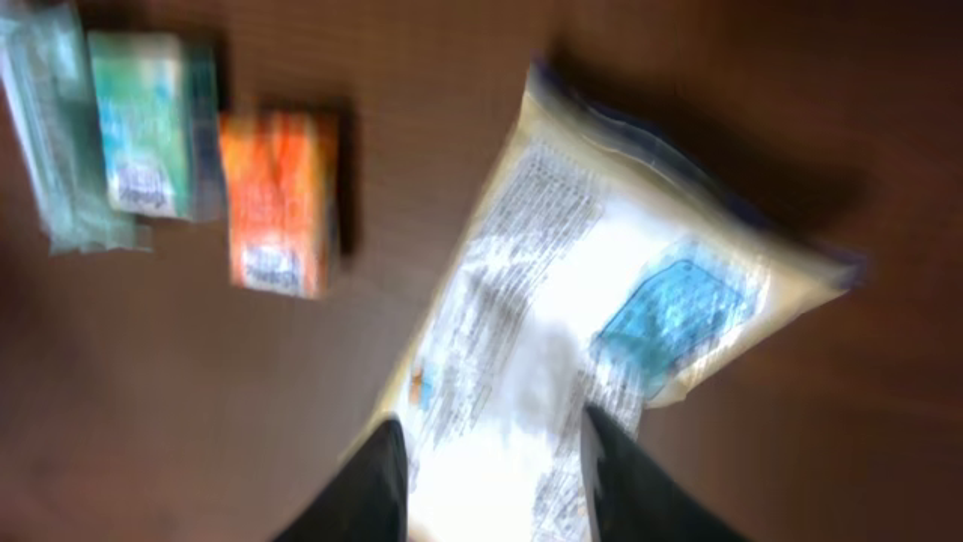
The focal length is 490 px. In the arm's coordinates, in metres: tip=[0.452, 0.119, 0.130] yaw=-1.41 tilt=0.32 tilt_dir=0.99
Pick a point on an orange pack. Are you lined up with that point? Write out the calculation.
Orange pack: at (279, 145)
Going straight down, the gripper lands at: (539, 307)
Error right in the image ≈ -0.117 m
Error up in the image ≈ 0.061 m
Image right, in the arm's axes = (cos(yaw), sin(yaw)) = (cos(-1.41), sin(-1.41)) = (0.160, -0.987)
Image up, in the arm's axes = (-sin(yaw), cos(yaw)) = (0.987, 0.160)
Move = error right × image right + error up × image up = -0.117 × (0.160, -0.987) + 0.061 × (0.987, 0.160) = (0.041, 0.125) m
Target = tip + move = (0.452, 0.119) + (0.041, 0.125) = (0.493, 0.244) m
Length of the move = √(0.041² + 0.125²) = 0.132 m
Lined up (within 0.02 m)? 0.132 ≥ 0.02, so no
